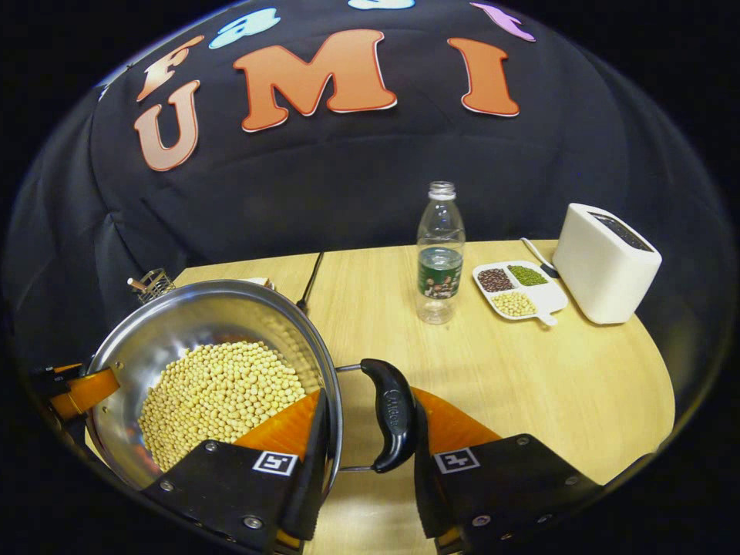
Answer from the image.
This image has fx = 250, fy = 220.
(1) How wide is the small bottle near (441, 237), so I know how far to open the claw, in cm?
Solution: Probably around 5.7 centimetres.
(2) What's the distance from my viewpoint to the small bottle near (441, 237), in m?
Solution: Its depth is about 0.277 metres.
